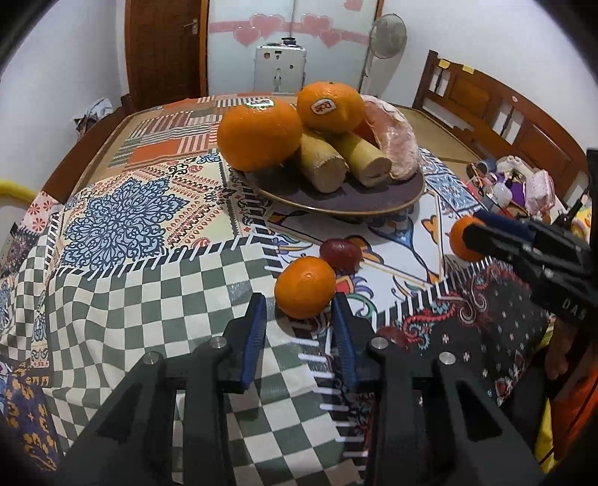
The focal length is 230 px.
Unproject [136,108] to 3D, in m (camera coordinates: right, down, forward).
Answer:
(-1.869, -1.520, 1.802)

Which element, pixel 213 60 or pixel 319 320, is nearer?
pixel 319 320

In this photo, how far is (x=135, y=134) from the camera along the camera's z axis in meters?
0.685

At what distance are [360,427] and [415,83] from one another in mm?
1985

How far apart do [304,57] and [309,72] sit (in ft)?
1.497

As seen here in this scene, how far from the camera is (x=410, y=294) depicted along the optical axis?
142mm

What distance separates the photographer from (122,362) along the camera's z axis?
0.292 feet

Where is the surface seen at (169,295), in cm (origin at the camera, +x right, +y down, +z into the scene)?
(-8.2, 3.4, 12.6)

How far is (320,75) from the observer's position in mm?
1713

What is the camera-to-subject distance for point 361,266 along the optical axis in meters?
0.156

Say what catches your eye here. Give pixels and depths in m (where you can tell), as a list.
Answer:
- small tangerine (305,287): 0.108 m
- dark red fruit (340,253): 0.145 m
- brown plate (336,204)
- checked tablecloth (150,299): 0.121 m

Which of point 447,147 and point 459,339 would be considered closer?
point 459,339

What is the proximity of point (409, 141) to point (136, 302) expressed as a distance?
275 mm

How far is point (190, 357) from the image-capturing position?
0.070 metres

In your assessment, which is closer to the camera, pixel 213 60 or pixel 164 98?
pixel 213 60

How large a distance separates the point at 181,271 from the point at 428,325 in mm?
168

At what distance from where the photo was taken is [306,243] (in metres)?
0.166

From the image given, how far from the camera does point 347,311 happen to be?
0.100 m
